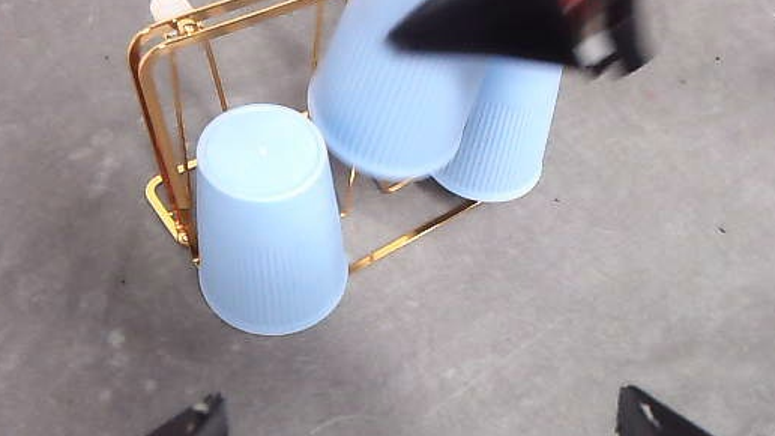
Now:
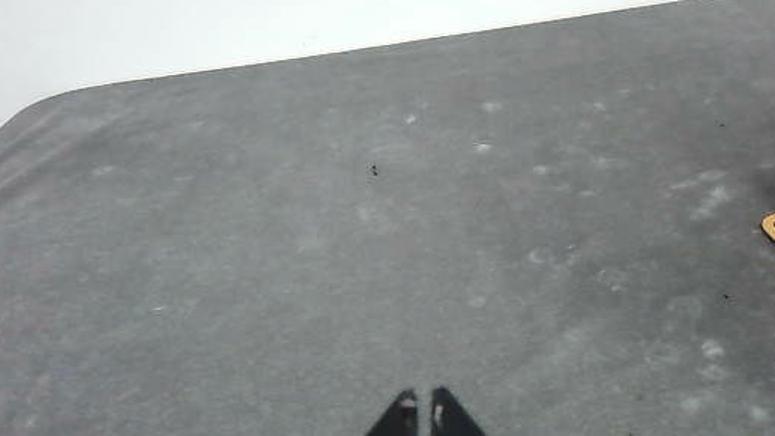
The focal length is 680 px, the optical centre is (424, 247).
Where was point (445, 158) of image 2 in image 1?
hidden
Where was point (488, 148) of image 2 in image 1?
hidden
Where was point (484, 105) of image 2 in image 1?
hidden
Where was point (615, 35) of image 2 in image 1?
hidden
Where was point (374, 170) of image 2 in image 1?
hidden
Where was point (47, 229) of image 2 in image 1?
out of view
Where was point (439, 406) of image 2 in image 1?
on the gripper
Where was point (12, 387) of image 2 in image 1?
out of view
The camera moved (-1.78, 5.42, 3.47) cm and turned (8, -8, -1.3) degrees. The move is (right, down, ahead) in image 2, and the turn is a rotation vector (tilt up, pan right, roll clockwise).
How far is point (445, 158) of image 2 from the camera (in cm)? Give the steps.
Match in image 1: hidden, so can't triangulate
Depth by eye ≈ 48.3 cm
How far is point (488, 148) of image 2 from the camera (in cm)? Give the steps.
Match in image 1: hidden, so can't triangulate
Depth by eye ≈ 49.1 cm
